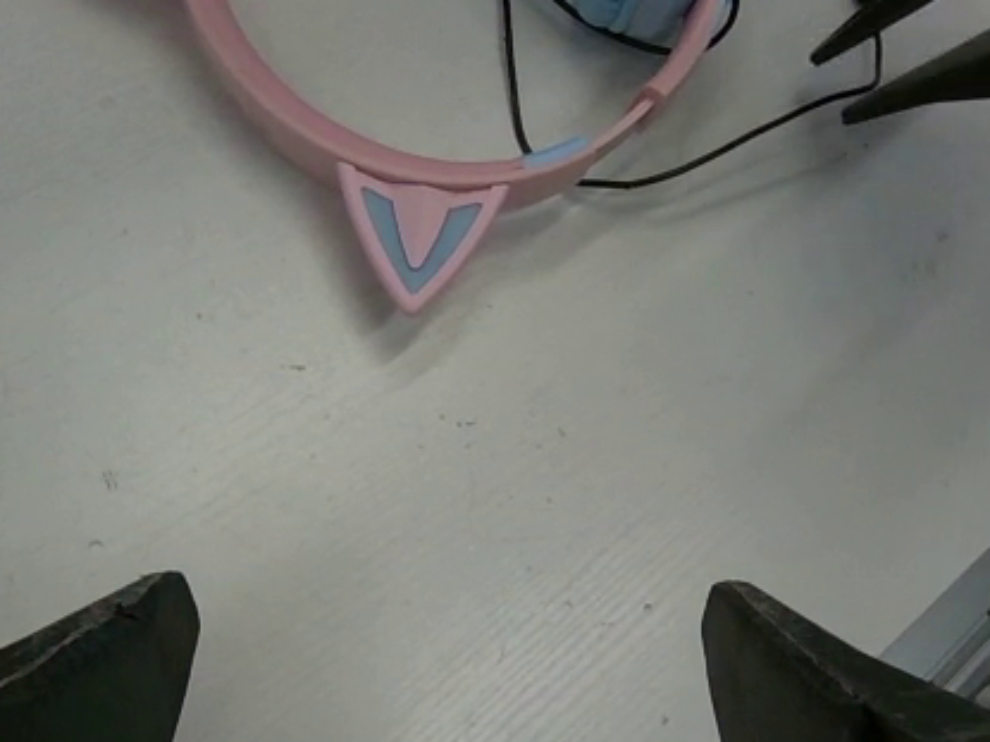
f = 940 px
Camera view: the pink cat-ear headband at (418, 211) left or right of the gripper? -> left
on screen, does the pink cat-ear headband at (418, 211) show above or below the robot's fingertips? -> above
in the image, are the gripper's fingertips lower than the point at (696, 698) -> no
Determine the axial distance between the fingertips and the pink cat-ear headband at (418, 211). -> ~16.8 cm
